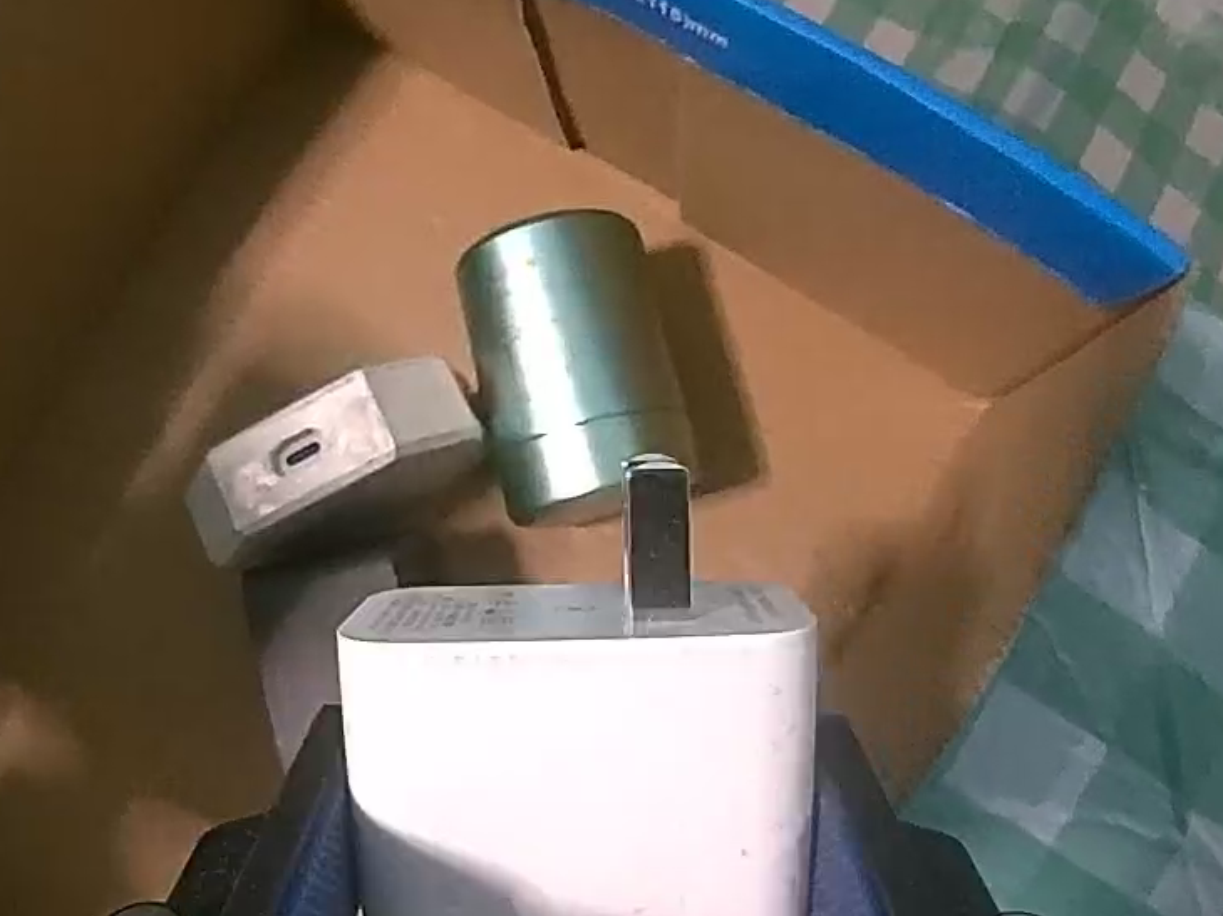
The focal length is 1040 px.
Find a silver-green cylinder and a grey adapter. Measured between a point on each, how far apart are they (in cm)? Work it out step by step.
Silver-green cylinder: at (568, 374), depth ≈ 21.2 cm
Grey adapter: at (330, 466), depth ≈ 20.4 cm
Offset in the image plane ≈ 5.1 cm
Depth offset = 21.2 - 20.4 = 0.8 cm
Total distance = √(offset in the image plane² + depth offset²) = √(5.1² + 0.8²) = 5.2 cm
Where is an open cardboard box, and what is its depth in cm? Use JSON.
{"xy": [87, 332], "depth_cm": 26.8}
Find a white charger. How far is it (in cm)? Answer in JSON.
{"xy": [582, 838], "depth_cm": 10.4}
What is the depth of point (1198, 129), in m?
0.56
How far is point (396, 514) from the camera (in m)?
0.23
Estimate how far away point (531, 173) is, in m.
0.26
